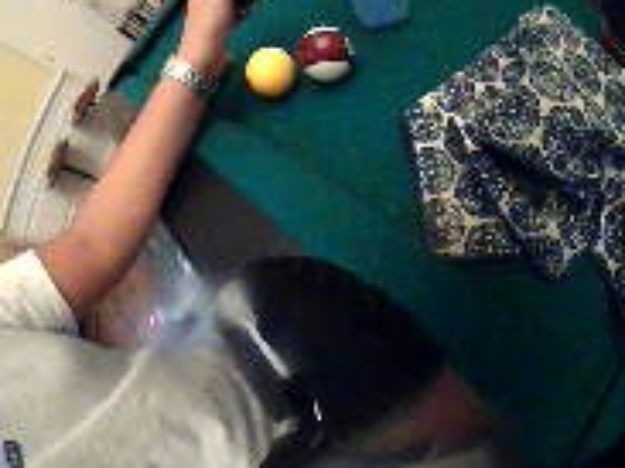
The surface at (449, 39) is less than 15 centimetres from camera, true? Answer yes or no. No
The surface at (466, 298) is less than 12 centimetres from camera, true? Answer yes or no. No
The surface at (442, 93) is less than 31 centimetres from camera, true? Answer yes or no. Yes
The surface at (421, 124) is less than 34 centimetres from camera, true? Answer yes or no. Yes
